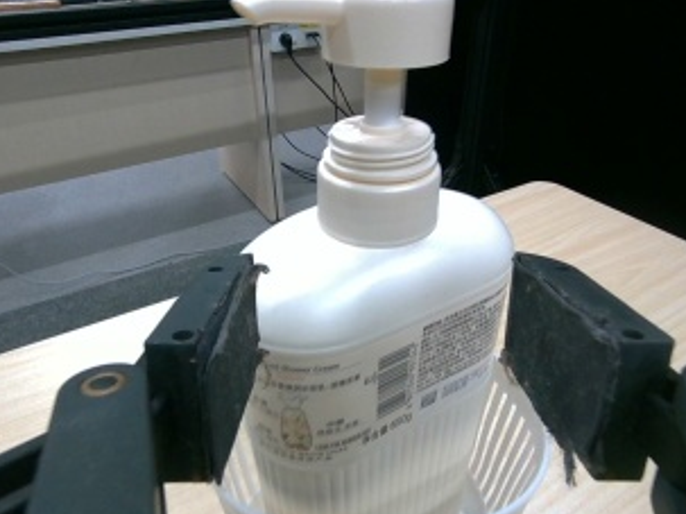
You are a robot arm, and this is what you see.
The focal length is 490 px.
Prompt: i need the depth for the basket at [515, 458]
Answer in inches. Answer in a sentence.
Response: The range from the camera to the basket at [515, 458] is 8.2 inches.

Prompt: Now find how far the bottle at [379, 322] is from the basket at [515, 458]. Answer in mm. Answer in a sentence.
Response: A straight line from the basket at [515, 458] to the bottle at [379, 322] would be 120 millimeters long.

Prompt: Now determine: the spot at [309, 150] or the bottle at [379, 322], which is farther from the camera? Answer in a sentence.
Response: Of the spot at [309, 150] and the bottle at [379, 322], the one sitting further away is the spot at [309, 150].

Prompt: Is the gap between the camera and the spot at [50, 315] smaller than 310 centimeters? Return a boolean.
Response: true

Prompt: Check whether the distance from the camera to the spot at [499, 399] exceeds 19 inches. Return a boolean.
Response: false

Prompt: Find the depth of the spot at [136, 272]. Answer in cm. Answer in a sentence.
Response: From the viewpoint of this photo, the spot at [136, 272] is 159.7 centimeters away.

